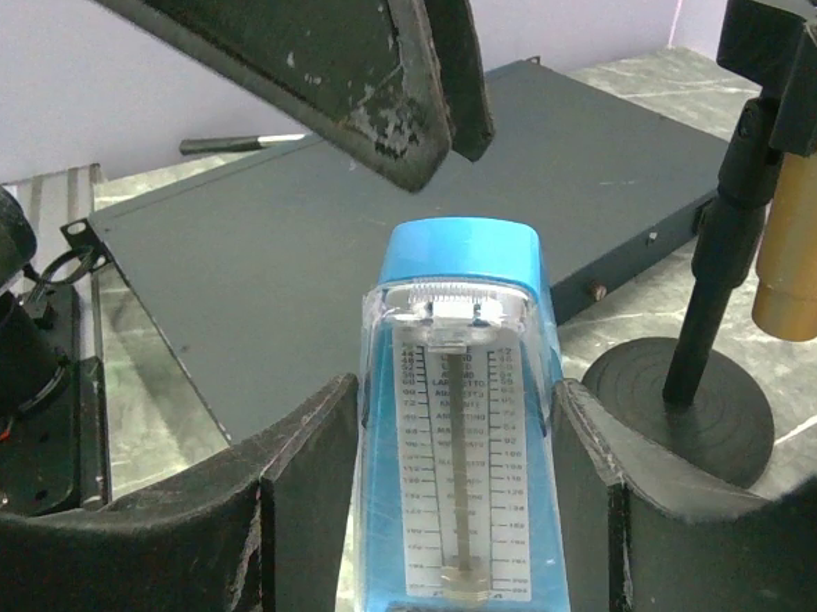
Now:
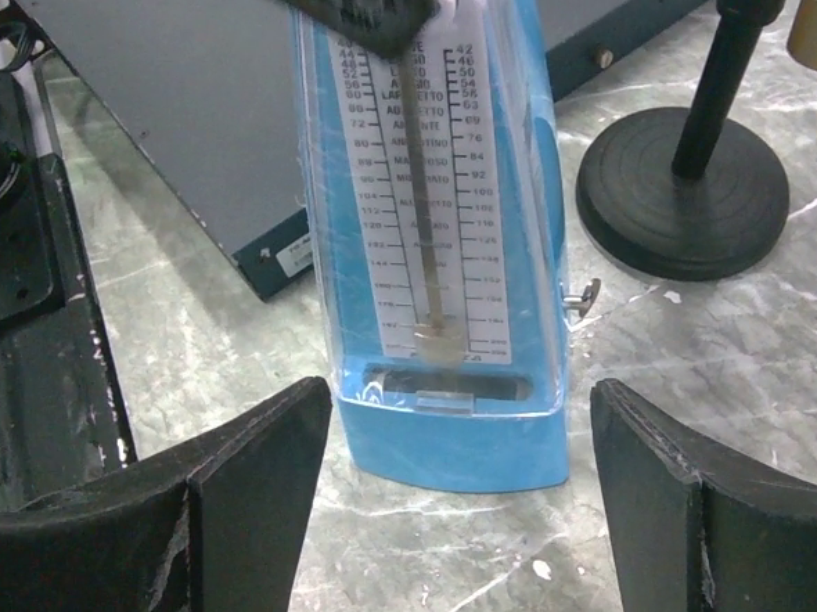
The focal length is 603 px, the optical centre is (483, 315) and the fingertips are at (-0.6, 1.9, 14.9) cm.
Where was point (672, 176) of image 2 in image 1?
[663, 403]
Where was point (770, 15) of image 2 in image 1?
[737, 281]
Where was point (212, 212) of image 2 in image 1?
[236, 422]
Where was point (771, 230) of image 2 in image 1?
[760, 456]
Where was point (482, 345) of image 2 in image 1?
[504, 583]
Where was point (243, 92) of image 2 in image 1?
[278, 313]
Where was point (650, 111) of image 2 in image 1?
[642, 340]
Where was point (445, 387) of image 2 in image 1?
out of view
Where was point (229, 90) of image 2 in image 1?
[266, 311]
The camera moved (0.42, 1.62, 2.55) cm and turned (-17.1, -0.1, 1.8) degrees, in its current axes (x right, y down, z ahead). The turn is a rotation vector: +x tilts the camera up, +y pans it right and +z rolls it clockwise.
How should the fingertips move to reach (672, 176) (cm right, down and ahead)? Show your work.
Match in image 1: (663, 403)
Lens distortion: small
With the camera's turn undone = (663, 403) rotated by (17.1, 0.1, -1.8) degrees = (664, 216)
Shift in y = 216 − 176 = 40 px
Pixels from centre = 216 − 315 = -99 px
Depth = (focal length × move down − pixels from centre × move ahead) / shift = (603 × 1.62 − (-99) × 2.55) / 40 = (976.86 − (-252.45)) / 40 = 1229.31 / 40 = 30.7 cm
Right of the camera = (x − centre x) × depth / focal length = (672 − 483) × 30.7 / 603 = 9.6 cm
Down from the camera = (y − centre y) × depth / focal length = (176 − 315) × 30.7 / 603 = -7.1 cm
Offset = (right, down, depth) − fingertips = (9.6, -7.1, 30.7) − (-0.6, 1.9, 14.9) = (10.2, -9.0, 15.8) cm
Would the fingertips close on that exact spot? no
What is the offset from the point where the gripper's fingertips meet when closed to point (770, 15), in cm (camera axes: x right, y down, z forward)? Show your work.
Match in image 1: (737, 281)
Lens distortion: small
With the camera's turn undone = (737, 281) rotated by (17.1, 0.1, -1.8) degrees = (751, 83)
Shift in y = 83 − 15 = 68 px
Pixels from centre = 83 − 315 = -232 px
Depth = (focal length × move down − pixels from centre × move ahead) / shift = (603 × 1.62 − (-232) × 2.55) / 68 = (976.86 − (-591.6)) / 68 = 1568.46 / 68 = 23.1 cm
Right of the camera ≈ 11.2 cm
Down from the camera ≈ -11.6 cm
Offset = (right, down, depth) − fingertips = (11.2, -11.6, 23.1) − (-0.6, 1.9, 14.9) = (11.8, -13.5, 8.2) cm
Would the fingertips close on that exact spot? no
